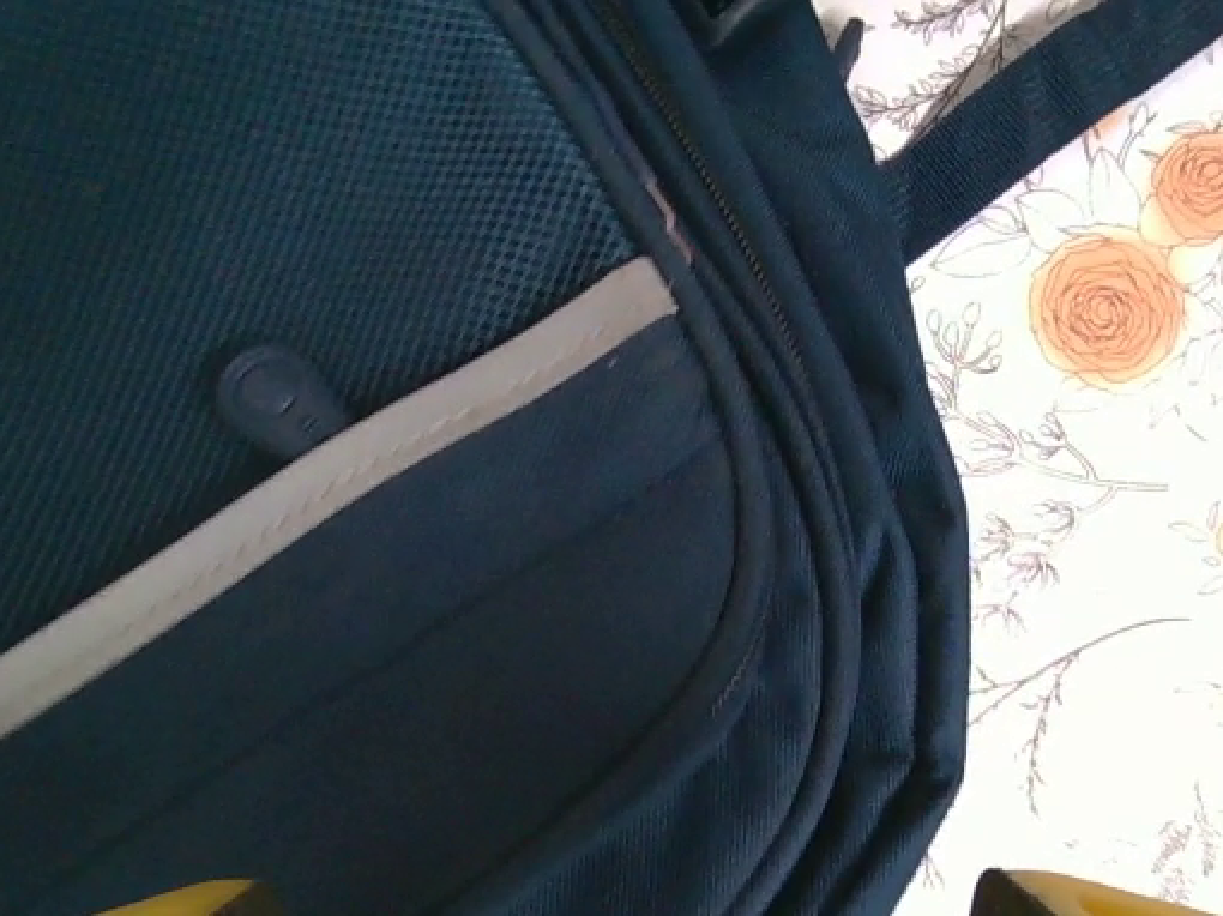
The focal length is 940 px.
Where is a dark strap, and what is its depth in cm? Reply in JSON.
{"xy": [1123, 46], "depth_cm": 22.4}
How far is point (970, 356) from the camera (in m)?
0.229
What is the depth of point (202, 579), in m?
0.126
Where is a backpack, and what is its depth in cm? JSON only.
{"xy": [399, 492], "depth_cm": 12.8}
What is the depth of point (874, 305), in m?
0.166
